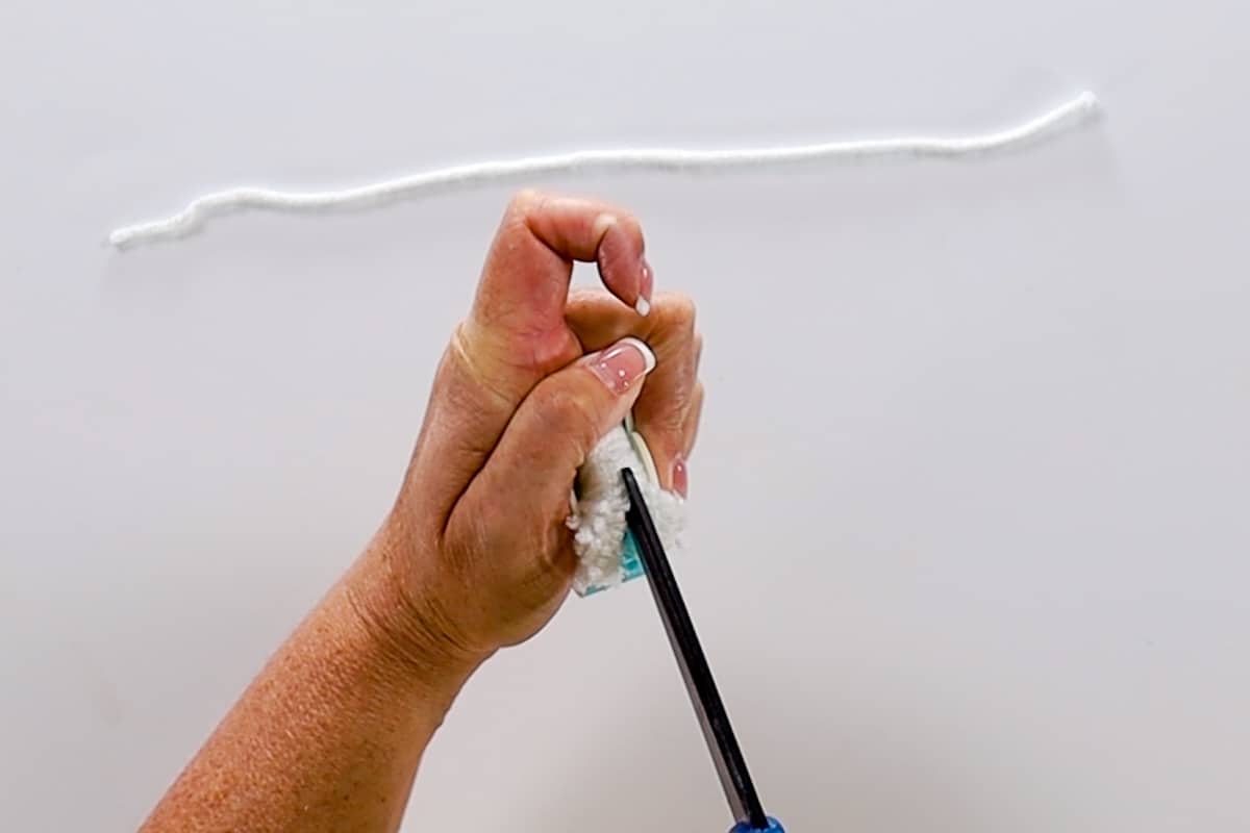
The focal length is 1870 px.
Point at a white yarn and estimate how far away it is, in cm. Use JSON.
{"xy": [596, 160], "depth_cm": 63.9}
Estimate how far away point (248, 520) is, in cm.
65.6
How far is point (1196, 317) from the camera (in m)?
0.625
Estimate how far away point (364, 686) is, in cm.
53.4
